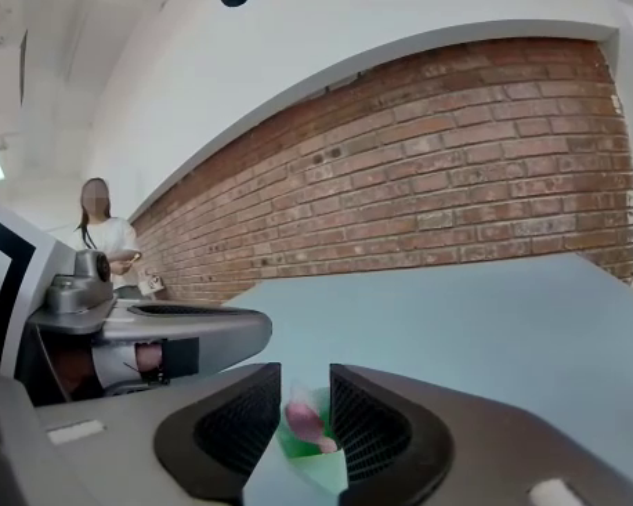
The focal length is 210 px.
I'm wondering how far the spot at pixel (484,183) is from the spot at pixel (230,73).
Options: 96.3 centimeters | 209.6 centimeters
96.3 centimeters

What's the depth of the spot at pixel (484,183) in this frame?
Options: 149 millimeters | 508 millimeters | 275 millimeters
508 millimeters

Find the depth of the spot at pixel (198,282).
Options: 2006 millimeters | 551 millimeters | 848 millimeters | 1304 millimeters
1304 millimeters

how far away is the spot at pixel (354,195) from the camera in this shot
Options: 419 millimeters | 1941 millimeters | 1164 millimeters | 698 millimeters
698 millimeters

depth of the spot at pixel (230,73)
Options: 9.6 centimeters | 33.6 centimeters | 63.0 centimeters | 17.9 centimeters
63.0 centimeters

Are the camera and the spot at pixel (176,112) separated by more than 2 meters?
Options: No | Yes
No

